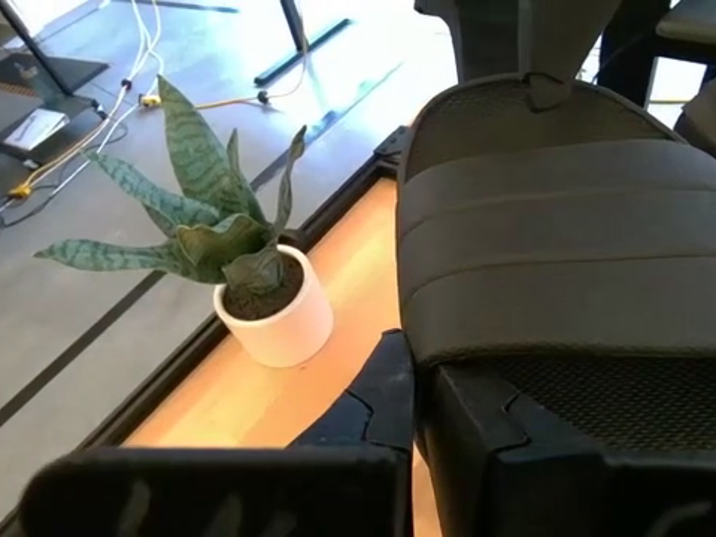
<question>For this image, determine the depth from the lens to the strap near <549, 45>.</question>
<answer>~14.5 centimetres.</answer>
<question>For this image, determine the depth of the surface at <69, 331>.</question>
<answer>~183.2 centimetres.</answer>
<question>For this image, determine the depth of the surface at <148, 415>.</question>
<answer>~46.6 centimetres.</answer>
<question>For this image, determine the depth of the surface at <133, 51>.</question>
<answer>~337.7 centimetres.</answer>
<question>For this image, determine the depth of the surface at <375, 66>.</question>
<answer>~284.1 centimetres.</answer>
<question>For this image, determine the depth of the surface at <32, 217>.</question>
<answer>~245.1 centimetres.</answer>
